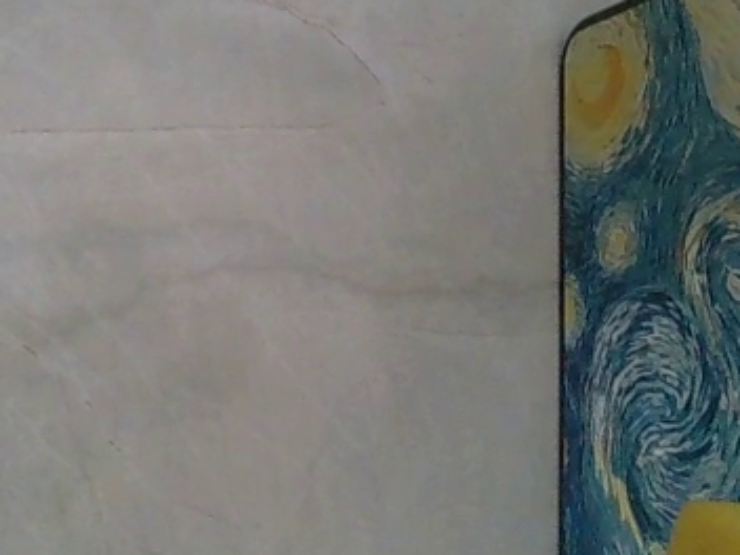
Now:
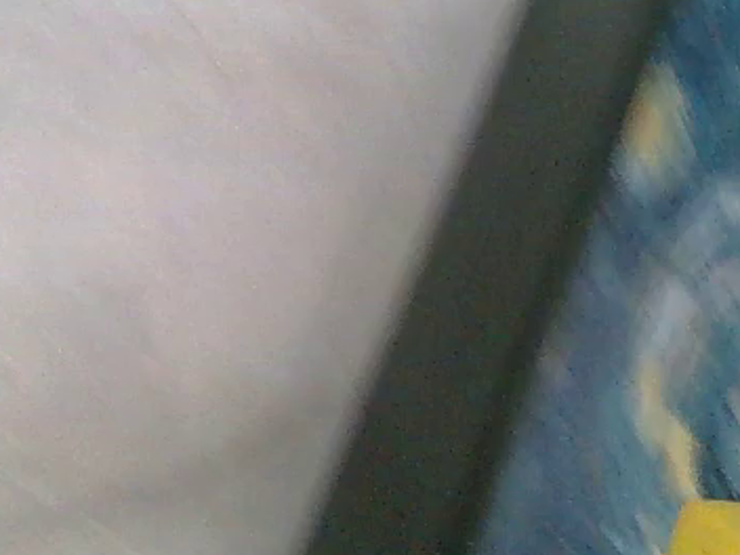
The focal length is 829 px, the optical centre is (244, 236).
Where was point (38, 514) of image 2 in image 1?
[433, 287]
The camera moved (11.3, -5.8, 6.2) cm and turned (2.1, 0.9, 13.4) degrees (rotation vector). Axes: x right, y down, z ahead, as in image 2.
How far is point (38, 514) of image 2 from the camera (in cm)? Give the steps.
In image 1: (433, 287)
Lens distortion: small
With the camera's turn undone = (433, 287) rotated by (-2.1, -0.9, -13.4) degrees = (430, 273)
Disparity in x = 430 - 38 = 392 px
Pixels from centre = 430 - 244 = 186 px
Depth = (focal length * move right - pixels from centre * move ahead) / disparity = (829 * 11.3 - 186 * 6.2) / 392 = (9367.7 - 1153.2) / 392 = 8214.5 / 392 = 21.0 cm
